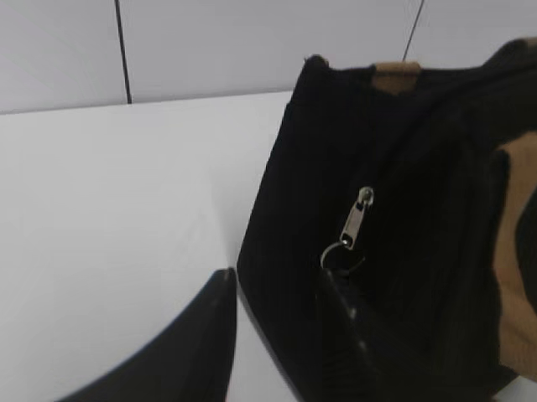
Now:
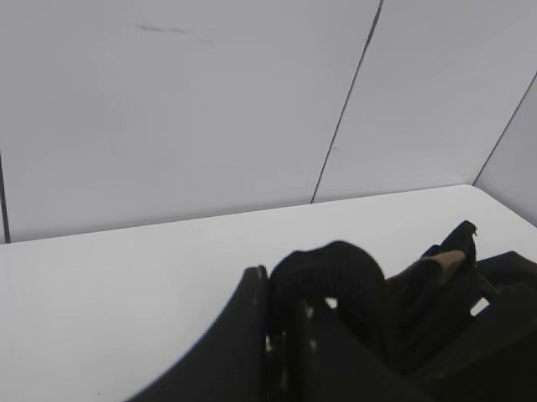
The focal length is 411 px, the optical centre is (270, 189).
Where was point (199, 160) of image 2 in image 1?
[289, 27]
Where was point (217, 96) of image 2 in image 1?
out of view
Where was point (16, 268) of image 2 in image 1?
[137, 119]
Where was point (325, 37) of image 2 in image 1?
out of view
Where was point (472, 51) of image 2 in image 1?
out of view
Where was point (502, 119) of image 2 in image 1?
out of view
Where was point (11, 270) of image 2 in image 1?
[133, 121]
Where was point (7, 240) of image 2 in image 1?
[128, 101]
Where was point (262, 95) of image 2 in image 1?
out of view
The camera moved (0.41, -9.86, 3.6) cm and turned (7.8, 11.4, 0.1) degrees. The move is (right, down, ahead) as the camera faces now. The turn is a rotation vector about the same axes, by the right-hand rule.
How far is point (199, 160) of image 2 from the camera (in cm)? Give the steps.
Same point in image 1: (289, 27)
Lens distortion: small
With the camera's turn undone = (289, 27) rotated by (-7.8, -11.4, -0.1) degrees = (207, 88)
Shift in y = 88 - 160 = -72 px
Pixels from centre = 88 - 189 = -101 px
Depth = (focal length * move down - pixels from centre * move ahead) / shift = (411 * (-9.86) - (-101) * 3.6) / (-72) = (-4052.46 - (-363.6)) / (-72) = -3688.86 / (-72) = 51.2 cm
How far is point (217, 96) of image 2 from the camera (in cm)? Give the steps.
Same point in image 1: out of view, so can't triangulate
Estimated depth ≈ 47.5 cm
